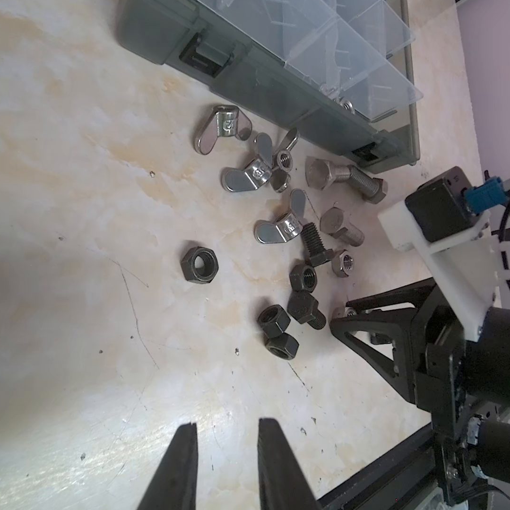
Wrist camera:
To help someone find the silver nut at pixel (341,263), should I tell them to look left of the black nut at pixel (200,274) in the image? No
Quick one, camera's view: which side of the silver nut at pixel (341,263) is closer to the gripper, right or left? Left
